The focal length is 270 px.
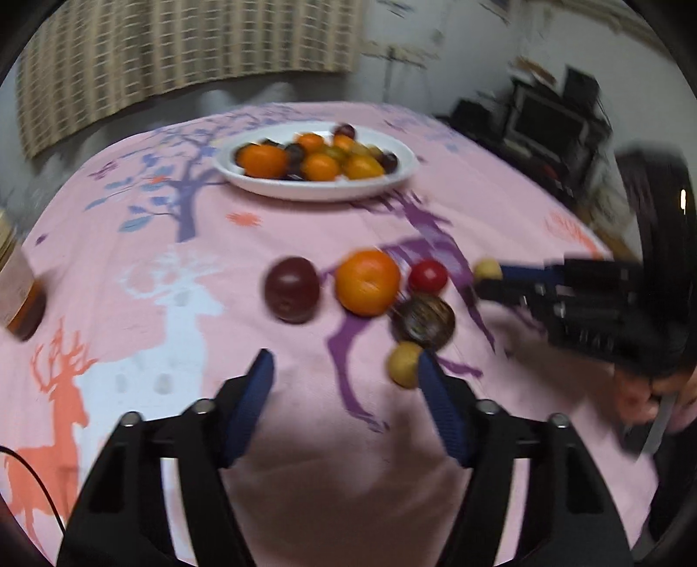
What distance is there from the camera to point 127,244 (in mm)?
202

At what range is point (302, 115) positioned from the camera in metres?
0.509

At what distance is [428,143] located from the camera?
445 mm

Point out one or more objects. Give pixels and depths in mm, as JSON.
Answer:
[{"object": "worktop", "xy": [500, 209], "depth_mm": 303}]

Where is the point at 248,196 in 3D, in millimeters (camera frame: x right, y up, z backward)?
(-103, 97, -264)

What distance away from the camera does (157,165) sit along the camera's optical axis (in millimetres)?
315

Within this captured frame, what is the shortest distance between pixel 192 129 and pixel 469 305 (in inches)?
23.27

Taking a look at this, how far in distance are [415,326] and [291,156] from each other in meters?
0.243

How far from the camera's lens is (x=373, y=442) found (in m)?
0.123

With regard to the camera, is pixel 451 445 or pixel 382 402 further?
pixel 382 402

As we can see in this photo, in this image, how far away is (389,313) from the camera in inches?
7.12

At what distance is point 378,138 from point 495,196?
19.7cm

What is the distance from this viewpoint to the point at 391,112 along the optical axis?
0.603m

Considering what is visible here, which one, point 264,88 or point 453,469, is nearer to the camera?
point 453,469

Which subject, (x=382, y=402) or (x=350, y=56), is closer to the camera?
(x=382, y=402)

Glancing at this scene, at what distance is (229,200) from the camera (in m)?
0.256

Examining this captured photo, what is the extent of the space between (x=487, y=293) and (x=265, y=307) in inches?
5.89

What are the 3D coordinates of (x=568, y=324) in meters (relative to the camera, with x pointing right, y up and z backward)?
(0.104, -0.017, -0.092)
